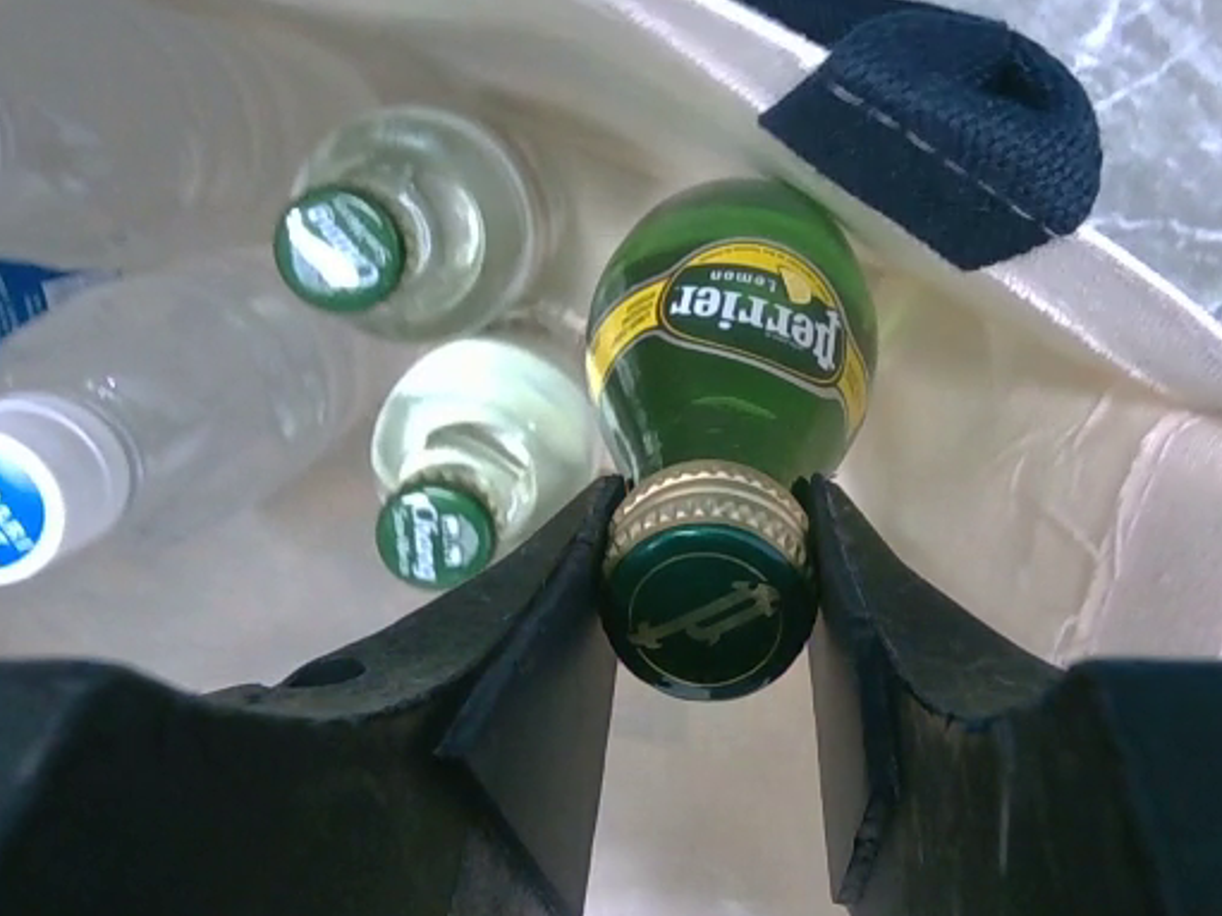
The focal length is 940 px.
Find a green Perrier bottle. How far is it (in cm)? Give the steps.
Pixel: (732, 340)
Opposite edges: (606, 438), (850, 438)
Size in the image = 850 - 606 = 244 px
Actual size ≈ 4.2 cm
Distance from the camera = focal length × actual size / size in the image = 940 × 4.2 / 244 = 16.2 cm
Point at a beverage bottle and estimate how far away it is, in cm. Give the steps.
Pixel: (163, 400)
Opposite edges: (125, 281), (192, 528)
Size in the image = √((192 - 125)² + (528 - 281)²) = 256 px
Actual size ≈ 6.1 cm
Distance from the camera = focal length × actual size / size in the image = 940 × 6.1 / 256 = 22.4 cm
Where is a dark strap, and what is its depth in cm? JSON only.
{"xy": [945, 118], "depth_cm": 11.4}
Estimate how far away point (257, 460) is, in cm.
22.8
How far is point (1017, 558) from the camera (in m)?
0.184
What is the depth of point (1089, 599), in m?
0.161
